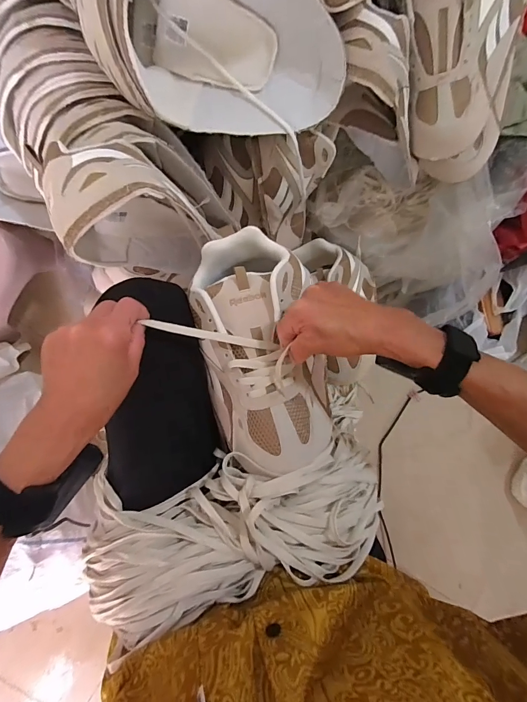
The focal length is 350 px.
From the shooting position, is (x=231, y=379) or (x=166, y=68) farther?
(x=166, y=68)

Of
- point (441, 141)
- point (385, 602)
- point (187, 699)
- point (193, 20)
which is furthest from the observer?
point (441, 141)

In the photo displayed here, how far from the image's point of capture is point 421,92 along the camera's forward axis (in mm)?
467

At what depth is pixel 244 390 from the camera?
35.0 centimetres

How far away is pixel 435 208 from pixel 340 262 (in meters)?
0.16

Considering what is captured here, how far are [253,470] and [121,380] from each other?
0.16 m

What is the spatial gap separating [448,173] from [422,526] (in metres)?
0.75

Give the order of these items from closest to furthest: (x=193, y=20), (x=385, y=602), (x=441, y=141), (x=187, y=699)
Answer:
1. (x=187, y=699)
2. (x=385, y=602)
3. (x=193, y=20)
4. (x=441, y=141)

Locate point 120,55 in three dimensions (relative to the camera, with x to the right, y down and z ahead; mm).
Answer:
(-140, -290, 344)

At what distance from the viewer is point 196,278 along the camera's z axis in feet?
1.28

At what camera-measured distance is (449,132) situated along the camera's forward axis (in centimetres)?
45.9

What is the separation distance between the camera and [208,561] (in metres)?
0.33

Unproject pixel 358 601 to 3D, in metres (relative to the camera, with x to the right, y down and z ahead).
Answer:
(0.089, 0.235, 0.329)

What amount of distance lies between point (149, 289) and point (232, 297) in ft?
1.02

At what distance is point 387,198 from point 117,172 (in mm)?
486

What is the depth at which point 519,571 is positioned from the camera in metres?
0.74

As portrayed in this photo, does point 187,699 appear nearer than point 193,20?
Yes

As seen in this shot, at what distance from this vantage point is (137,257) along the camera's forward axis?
1.594 ft

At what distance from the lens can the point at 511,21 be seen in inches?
17.24

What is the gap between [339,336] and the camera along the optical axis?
291mm

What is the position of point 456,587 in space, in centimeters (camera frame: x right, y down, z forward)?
(42.9, 52.7, 78.1)

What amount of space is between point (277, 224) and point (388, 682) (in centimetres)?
55.1
